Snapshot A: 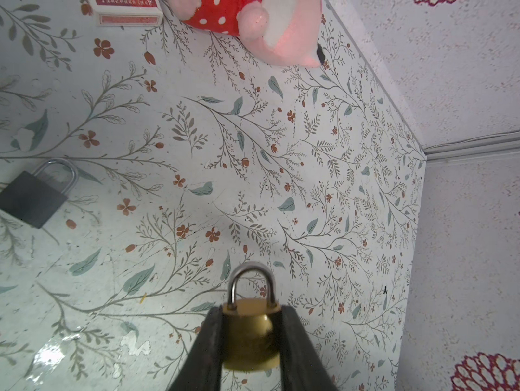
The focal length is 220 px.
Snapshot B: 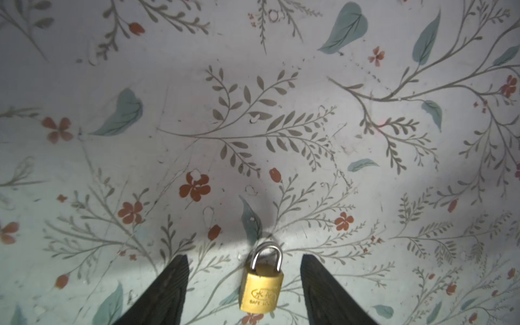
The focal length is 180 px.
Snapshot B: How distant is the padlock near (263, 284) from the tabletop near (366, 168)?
about 3.9 inches
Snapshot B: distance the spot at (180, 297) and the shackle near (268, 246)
about 2.2 inches
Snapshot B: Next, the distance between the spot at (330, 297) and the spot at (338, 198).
about 2.8 inches
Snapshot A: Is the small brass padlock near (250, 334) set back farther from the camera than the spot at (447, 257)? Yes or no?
no
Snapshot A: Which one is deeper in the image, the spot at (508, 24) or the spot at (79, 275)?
the spot at (508, 24)
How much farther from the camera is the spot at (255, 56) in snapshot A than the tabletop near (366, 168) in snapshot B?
6.0 inches
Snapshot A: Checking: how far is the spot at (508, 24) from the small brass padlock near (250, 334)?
about 24.4 inches
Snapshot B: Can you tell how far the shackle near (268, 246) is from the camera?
about 4.6 inches
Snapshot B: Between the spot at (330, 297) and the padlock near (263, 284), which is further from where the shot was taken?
the padlock near (263, 284)
